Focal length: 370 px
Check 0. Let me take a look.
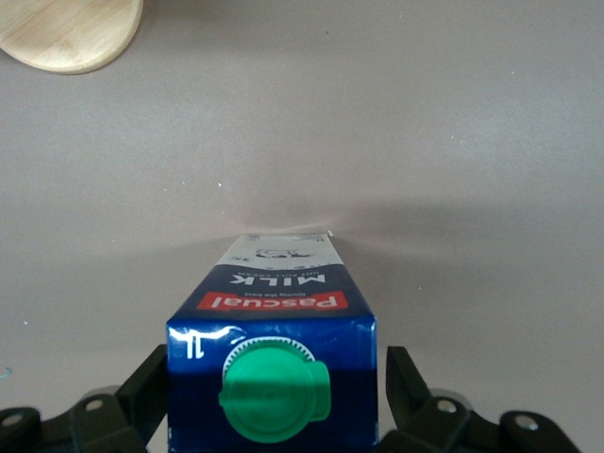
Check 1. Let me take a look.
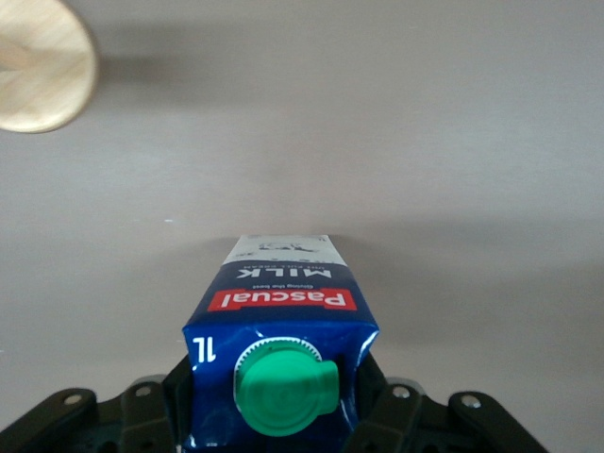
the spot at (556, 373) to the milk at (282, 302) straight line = 38.6 centimetres
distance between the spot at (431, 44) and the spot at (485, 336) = 29.6 centimetres
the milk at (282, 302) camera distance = 14.3 centimetres
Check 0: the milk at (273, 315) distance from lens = 12.8 centimetres
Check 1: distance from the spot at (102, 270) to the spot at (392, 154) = 30.2 centimetres
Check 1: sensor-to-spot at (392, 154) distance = 35.5 centimetres
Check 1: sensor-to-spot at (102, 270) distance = 35.2 centimetres
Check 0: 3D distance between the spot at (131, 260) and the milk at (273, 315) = 23.0 centimetres
